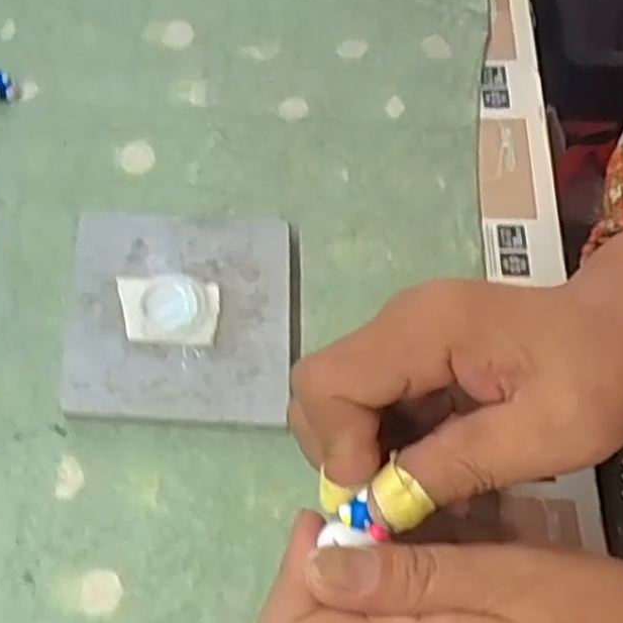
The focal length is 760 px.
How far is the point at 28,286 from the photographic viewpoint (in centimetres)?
33.8

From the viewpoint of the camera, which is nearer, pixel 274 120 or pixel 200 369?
pixel 200 369

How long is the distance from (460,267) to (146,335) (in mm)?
147

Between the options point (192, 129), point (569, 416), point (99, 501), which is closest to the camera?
point (569, 416)

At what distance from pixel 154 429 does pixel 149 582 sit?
0.204ft

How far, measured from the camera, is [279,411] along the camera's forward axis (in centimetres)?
31.1

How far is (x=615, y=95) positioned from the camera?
764 millimetres

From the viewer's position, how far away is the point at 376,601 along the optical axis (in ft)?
0.745

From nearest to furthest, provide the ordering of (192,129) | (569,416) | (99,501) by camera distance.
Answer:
(569,416), (99,501), (192,129)

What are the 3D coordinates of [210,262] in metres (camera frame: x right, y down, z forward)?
(-0.046, -0.022, 0.341)

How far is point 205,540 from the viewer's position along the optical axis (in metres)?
0.297

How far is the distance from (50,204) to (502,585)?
10.27 inches

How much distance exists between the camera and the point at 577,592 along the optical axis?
22.5cm

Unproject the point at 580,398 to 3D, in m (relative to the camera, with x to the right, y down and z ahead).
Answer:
(0.078, 0.026, 0.230)

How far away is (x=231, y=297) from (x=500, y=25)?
22.0 cm

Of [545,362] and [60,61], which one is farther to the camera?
[60,61]

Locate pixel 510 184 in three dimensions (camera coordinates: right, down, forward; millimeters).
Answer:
(95, -61, 386)

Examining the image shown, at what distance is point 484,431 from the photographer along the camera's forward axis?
0.235 m

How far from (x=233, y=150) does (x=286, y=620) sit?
0.762 ft

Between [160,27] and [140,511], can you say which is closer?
[140,511]

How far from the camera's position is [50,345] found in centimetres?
32.6

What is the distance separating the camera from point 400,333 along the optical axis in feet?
0.774

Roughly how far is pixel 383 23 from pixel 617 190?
160 mm
